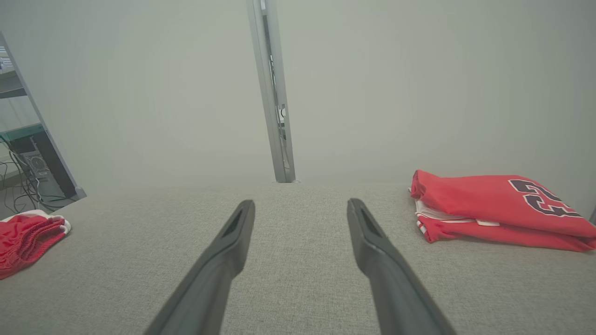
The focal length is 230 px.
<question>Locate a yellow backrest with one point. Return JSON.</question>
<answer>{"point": null}</answer>
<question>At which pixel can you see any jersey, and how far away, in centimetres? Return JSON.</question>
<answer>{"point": [498, 209], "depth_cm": 28.7}</answer>
